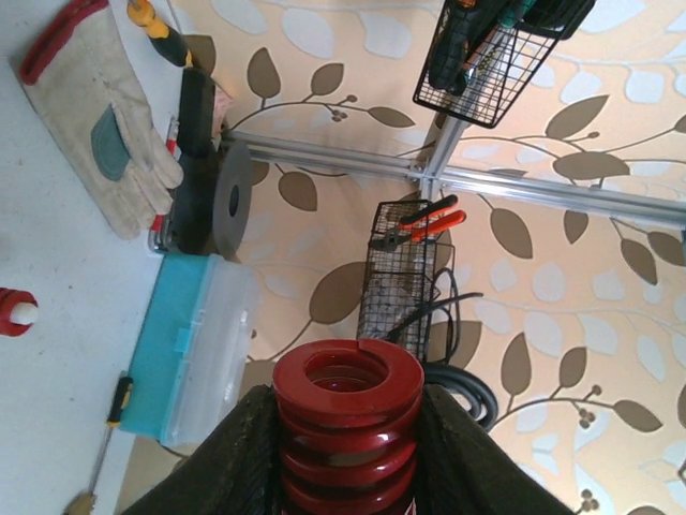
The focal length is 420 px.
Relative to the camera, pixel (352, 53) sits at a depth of 606 millimeters.
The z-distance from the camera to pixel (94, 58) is 382 millimeters.
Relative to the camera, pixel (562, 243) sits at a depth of 827 millimeters.
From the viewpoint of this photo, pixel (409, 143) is 783 millimeters away.
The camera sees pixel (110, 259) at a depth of 479 millimeters.
